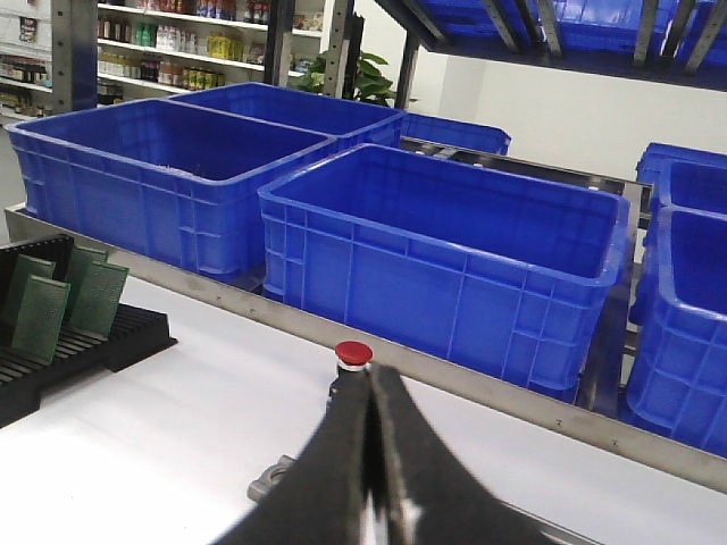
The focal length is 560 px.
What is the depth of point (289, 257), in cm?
71.1
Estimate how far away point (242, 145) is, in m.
1.054
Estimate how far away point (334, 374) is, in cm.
65.9
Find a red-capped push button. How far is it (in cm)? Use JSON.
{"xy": [352, 352], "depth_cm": 56.0}
